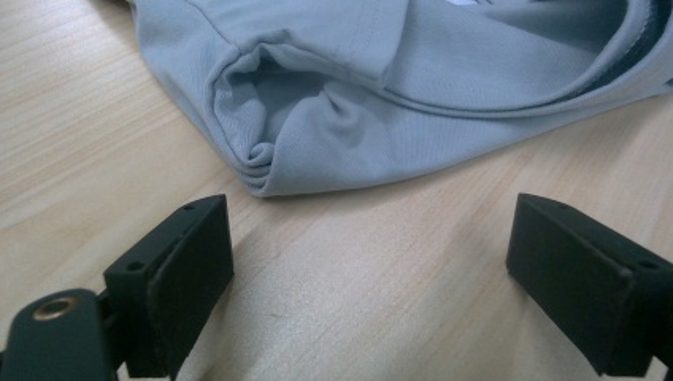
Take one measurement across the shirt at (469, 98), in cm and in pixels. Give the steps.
True span ≈ 18.6 cm
Edge pixels: (173, 98), (640, 98)
Span in the image = 640 - 173 = 467 px
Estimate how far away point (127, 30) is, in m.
0.173
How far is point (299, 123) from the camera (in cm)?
10.6
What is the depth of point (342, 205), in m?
0.113
